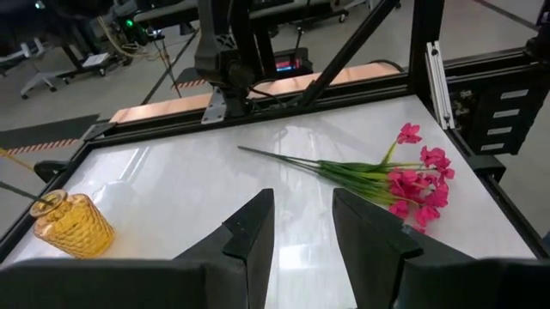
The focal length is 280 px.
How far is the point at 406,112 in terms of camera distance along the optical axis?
0.517m

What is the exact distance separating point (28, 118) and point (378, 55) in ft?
12.660

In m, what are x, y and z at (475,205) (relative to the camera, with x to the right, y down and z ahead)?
(0.248, 0.061, 0.345)

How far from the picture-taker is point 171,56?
12.099 feet

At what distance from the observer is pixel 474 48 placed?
2382 mm

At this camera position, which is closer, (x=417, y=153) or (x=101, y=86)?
(x=417, y=153)

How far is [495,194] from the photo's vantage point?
35.6cm

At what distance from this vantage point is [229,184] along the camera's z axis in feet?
1.550

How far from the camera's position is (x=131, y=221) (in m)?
0.456

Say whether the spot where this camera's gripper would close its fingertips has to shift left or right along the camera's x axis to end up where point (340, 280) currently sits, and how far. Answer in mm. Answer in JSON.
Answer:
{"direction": "right", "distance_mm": 62}

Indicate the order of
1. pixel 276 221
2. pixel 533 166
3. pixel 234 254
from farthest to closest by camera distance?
pixel 533 166 > pixel 276 221 > pixel 234 254

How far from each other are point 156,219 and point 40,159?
2721mm

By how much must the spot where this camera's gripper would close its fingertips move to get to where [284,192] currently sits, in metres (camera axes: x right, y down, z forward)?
(0.002, 0.036, 0.323)

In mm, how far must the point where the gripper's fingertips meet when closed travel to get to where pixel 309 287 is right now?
245

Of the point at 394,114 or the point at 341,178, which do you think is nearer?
the point at 341,178

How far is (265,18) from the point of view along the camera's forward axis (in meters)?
1.041

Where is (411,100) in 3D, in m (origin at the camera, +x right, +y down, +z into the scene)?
(0.262, -0.110, 0.541)

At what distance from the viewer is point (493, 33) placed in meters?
2.508

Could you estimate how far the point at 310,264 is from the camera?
0.336m

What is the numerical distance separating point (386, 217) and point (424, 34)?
0.510 meters

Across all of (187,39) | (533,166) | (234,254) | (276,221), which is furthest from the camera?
(187,39)

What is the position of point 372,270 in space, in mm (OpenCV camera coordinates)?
(25, 30, 74)

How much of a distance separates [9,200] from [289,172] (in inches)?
102.10

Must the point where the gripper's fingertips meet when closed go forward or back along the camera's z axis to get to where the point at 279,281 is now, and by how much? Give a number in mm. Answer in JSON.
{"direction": "forward", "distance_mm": 219}

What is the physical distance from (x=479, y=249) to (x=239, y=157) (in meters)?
0.380

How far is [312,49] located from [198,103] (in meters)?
2.503
